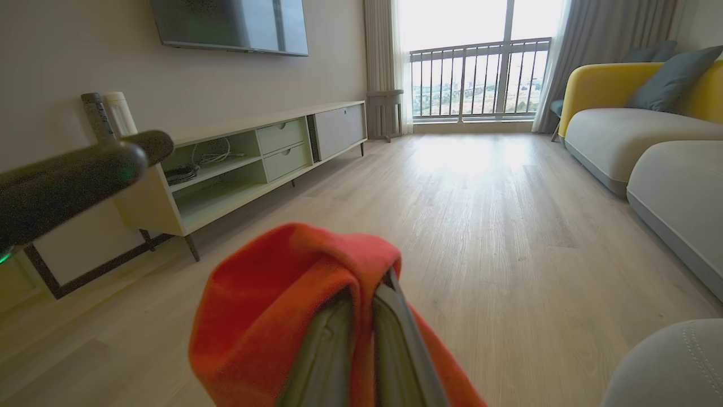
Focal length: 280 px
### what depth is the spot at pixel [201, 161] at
143.6cm or so.

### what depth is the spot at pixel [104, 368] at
76.2cm or so.

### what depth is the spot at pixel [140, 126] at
128.8cm or so.

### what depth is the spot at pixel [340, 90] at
296.1cm or so.

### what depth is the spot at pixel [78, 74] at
106.0cm or so.

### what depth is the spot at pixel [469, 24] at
321.2cm or so.

